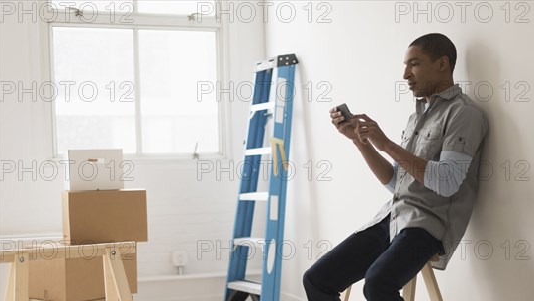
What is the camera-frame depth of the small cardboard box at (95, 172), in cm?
365.6
